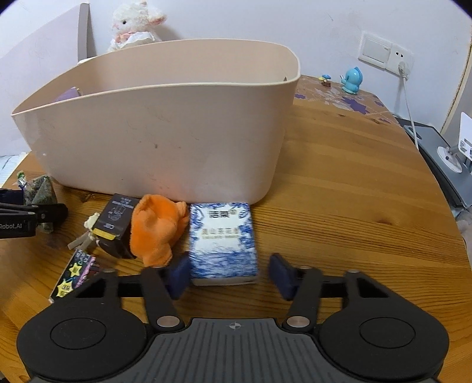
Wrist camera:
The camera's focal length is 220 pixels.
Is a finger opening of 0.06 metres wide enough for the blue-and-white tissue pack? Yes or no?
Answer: yes
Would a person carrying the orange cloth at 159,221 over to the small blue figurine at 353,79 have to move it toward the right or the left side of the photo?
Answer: right
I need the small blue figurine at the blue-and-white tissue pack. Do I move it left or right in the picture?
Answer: left
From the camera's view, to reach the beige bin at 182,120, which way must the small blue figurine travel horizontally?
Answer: left
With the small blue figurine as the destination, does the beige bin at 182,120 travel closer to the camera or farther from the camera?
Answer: farther
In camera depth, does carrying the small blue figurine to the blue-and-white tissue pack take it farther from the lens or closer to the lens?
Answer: closer
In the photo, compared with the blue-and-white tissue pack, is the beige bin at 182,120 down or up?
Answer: up
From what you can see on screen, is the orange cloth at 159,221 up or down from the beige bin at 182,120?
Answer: down
